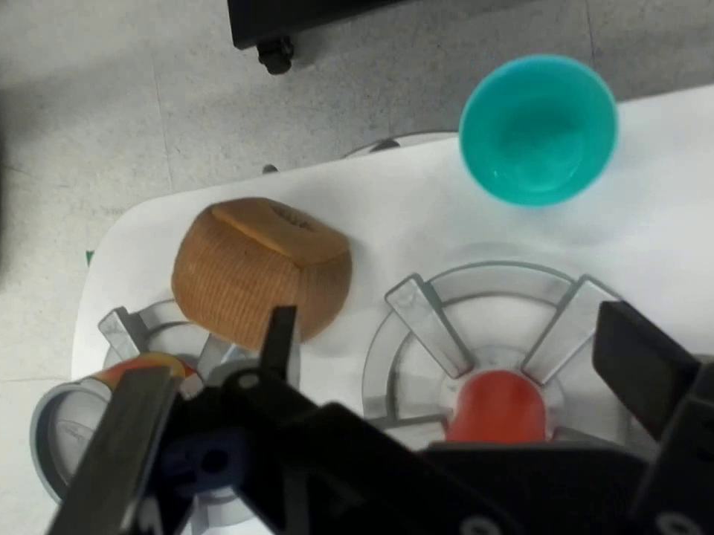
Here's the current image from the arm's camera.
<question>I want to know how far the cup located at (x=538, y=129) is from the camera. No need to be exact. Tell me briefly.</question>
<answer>The cup located at (x=538, y=129) has a depth from the camera of 0.20 meters.</answer>
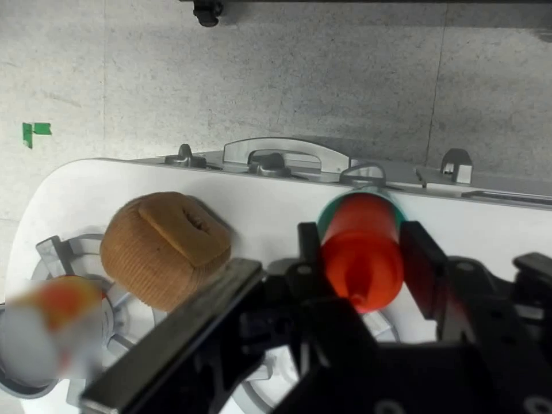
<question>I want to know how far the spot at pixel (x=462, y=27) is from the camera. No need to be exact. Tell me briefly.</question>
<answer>The spot at pixel (x=462, y=27) has a depth from the camera of 0.63 meters.</answer>
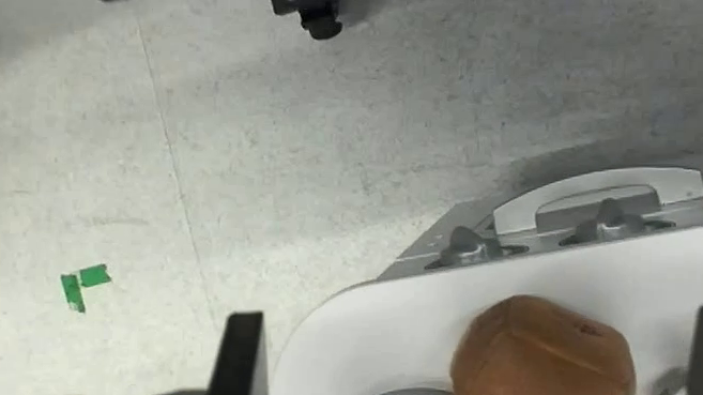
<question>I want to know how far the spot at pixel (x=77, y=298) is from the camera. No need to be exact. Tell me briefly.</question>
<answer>The spot at pixel (x=77, y=298) has a depth from the camera of 1.00 meters.</answer>
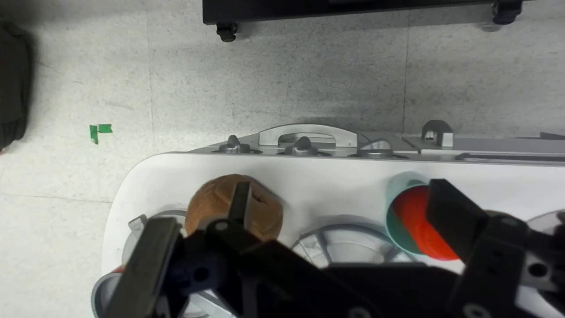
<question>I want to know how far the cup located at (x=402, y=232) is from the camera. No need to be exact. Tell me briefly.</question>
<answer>The cup located at (x=402, y=232) has a depth from the camera of 0.20 meters.</answer>
